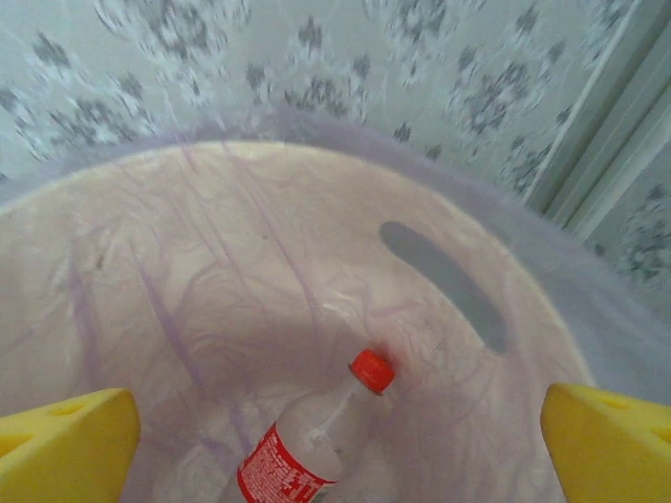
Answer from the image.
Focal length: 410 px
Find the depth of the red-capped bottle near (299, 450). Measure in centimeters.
Estimated at 27 cm.
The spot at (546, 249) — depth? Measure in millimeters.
Roughly 165 mm.
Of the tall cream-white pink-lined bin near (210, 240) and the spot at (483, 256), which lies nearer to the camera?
That's the spot at (483, 256).
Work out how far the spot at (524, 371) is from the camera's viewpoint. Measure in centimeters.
It's about 18 cm away.
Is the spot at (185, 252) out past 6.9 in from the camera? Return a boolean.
true
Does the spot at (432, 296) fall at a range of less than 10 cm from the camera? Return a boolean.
false
